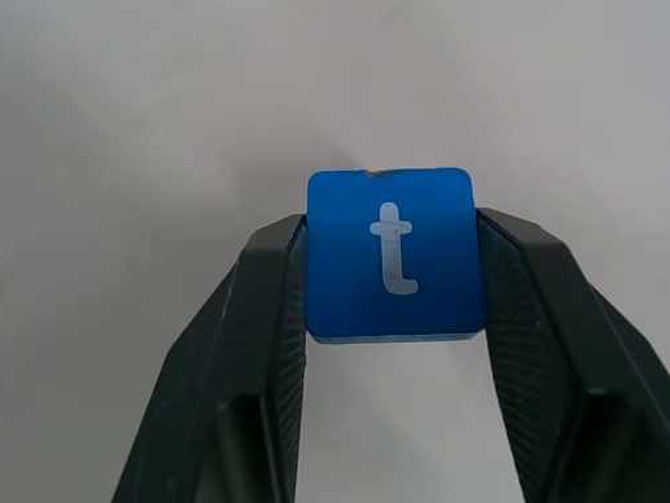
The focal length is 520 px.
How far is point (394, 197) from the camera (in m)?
0.10
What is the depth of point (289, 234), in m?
0.09
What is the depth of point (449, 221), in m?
0.10
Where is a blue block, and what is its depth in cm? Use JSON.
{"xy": [393, 250], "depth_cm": 9.3}
